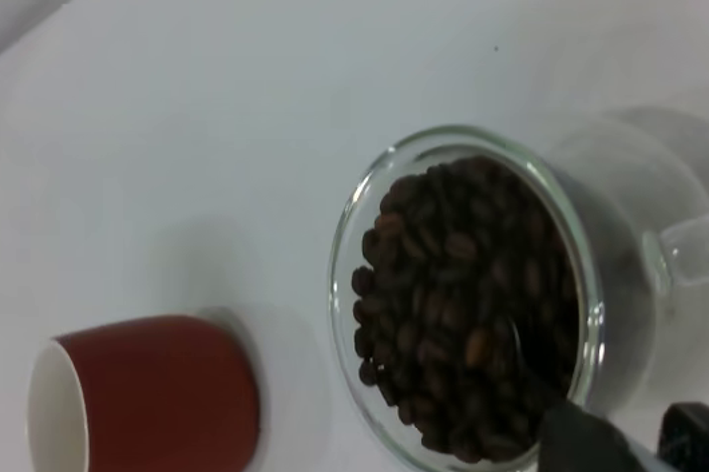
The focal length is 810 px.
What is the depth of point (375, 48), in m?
0.330
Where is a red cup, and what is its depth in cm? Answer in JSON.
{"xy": [143, 416], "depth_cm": 35.1}
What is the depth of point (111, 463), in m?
0.341
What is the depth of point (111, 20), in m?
0.512
